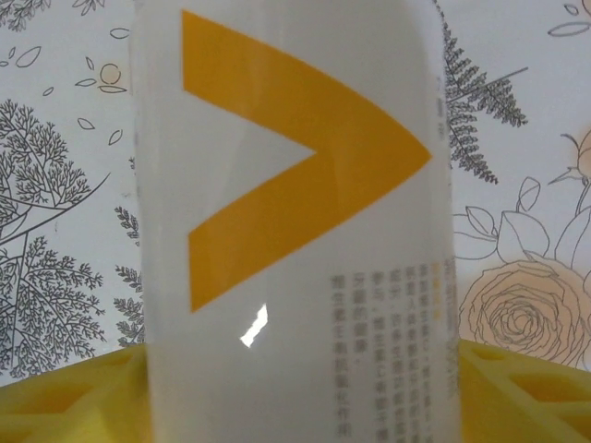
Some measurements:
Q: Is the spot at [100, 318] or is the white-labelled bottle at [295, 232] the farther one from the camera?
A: the spot at [100, 318]
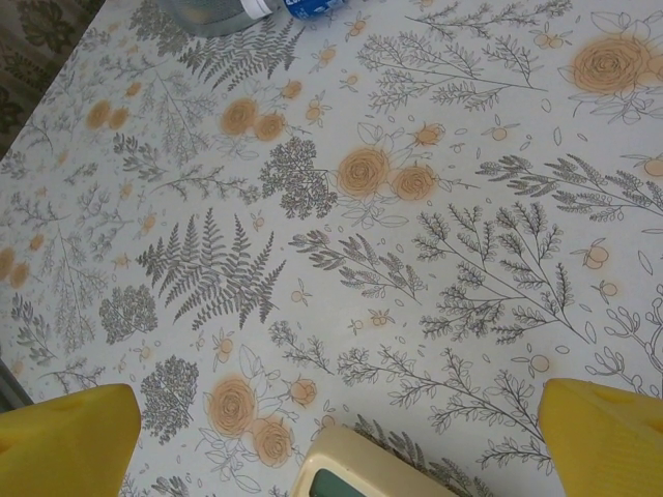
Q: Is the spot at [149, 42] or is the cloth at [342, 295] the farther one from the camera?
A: the spot at [149, 42]
